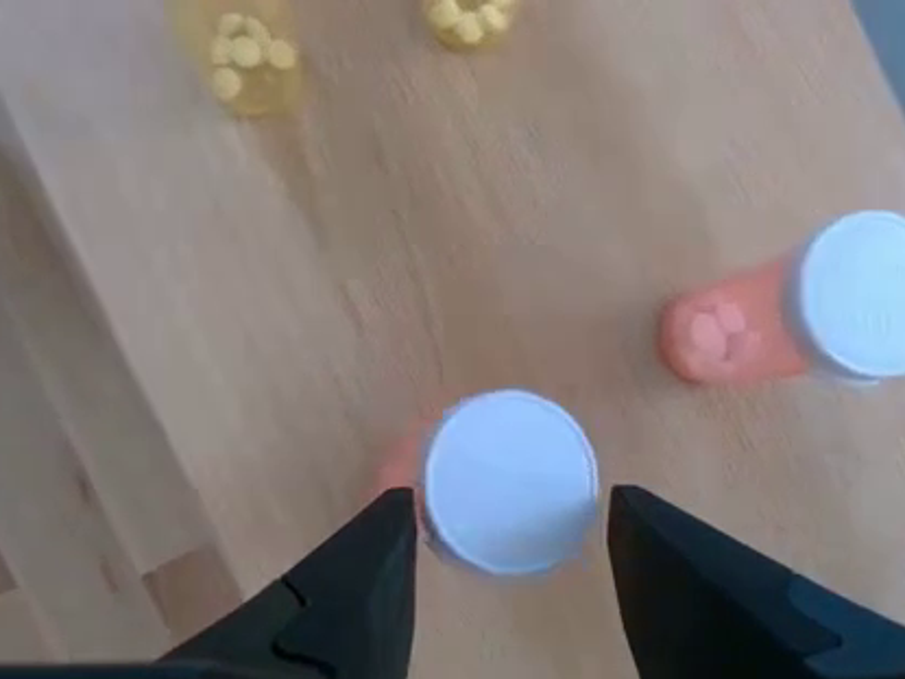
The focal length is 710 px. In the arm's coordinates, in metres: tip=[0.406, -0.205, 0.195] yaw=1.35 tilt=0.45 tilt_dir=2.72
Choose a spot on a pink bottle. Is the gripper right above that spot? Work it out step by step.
Pink bottle: at (842, 308)
Going straight down, the gripper lands at: (525, 515)
Error right in the image ~ 0.048 m
Error up in the image ~ 0.031 m
Image right, in the arm's axes = (cos(yaw), sin(yaw)) = (cos(1.35), sin(1.35)) = (0.219, 0.976)
Image up, in the arm's axes = (-sin(yaw), cos(yaw)) = (-0.976, 0.219)
Move = error right * image right + error up * image up = 0.048 * (0.219, 0.976) + 0.031 * (-0.976, 0.219) = (-0.020, 0.054) m
Goal = tip + move = (0.406, -0.205) + (-0.020, 0.054) = (0.386, -0.151) m
Length of the move = sqrt((-0.020)**2 + 0.054**2) = 0.058 m
Lined up (within 0.02 m)? 0.058 >= 0.02, so no
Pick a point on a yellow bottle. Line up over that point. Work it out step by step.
Yellow bottle: at (236, 33)
Going straight down, the gripper lands at: (525, 515)
Error right in the image ~ -0.057 m
Error up in the image ~ 0.104 m
Image right, in the arm's axes = (cos(yaw), sin(yaw)) = (cos(1.35), sin(1.35)) = (0.219, 0.976)
Image up, in the arm's axes = (-sin(yaw), cos(yaw)) = (-0.976, 0.219)
Move = error right * image right + error up * image up = -0.057 * (0.219, 0.976) + 0.104 * (-0.976, 0.219) = (-0.114, -0.033) m
Goal = tip + move = (0.406, -0.205) + (-0.114, -0.033) = (0.292, -0.238) m
Length of the move = sqrt((-0.114)**2 + (-0.033)**2) = 0.119 m
Lined up before moving (within 0.02 m)? 0.119 >= 0.02, so no
